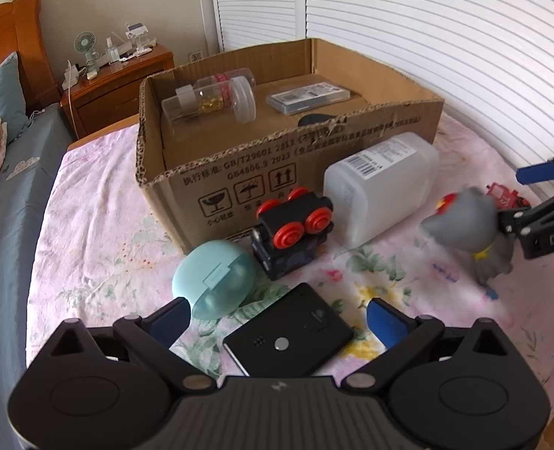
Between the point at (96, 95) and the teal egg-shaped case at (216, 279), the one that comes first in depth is the teal egg-shaped case at (216, 279).
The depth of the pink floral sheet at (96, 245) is 8.5 inches.
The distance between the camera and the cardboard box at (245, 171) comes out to 6.6 inches.
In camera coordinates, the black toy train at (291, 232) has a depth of 6.1 inches.
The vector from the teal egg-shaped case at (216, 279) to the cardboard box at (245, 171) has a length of 2.7 inches.
